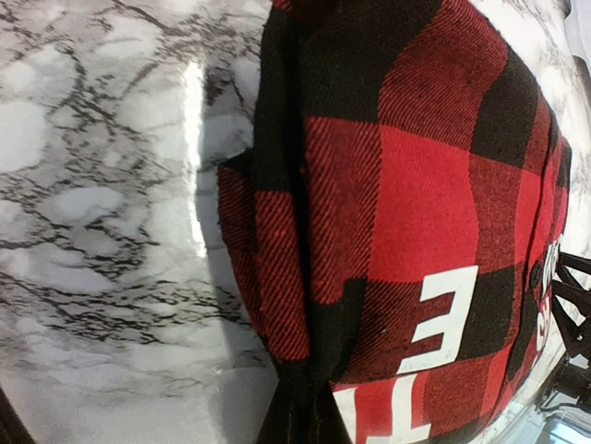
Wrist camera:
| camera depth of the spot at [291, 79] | 0.061 m. |
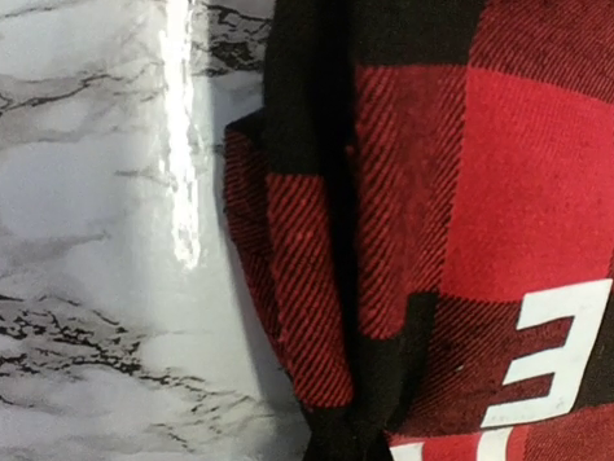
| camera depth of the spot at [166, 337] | 0.079 m. |
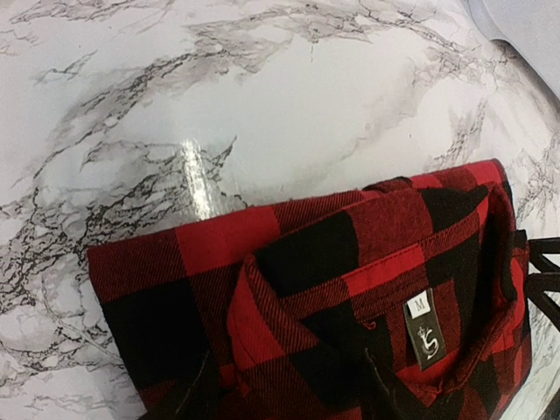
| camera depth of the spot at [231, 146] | 0.134 m. |
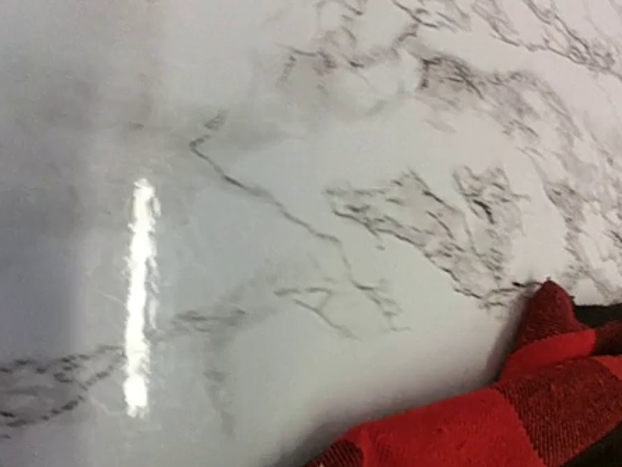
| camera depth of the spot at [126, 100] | 0.085 m. |
